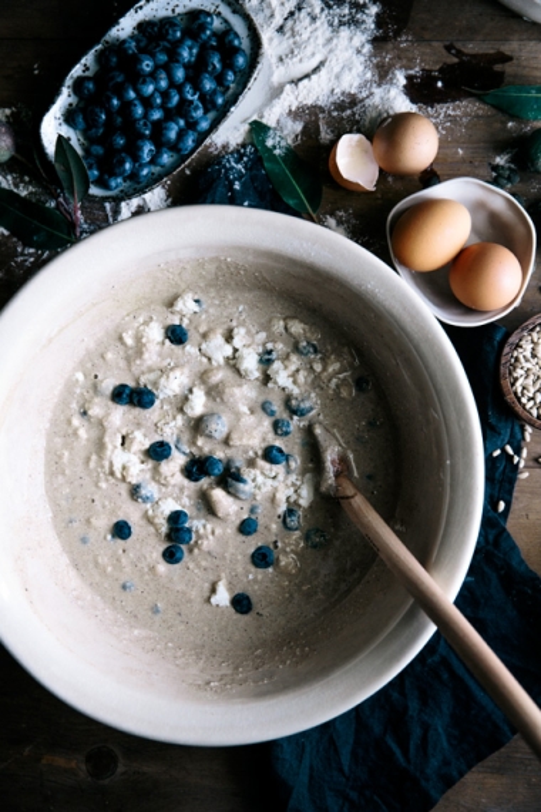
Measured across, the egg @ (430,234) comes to 4.5 cm.
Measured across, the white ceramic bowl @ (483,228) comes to 10.7 cm.
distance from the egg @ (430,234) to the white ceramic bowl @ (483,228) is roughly 6.4 cm
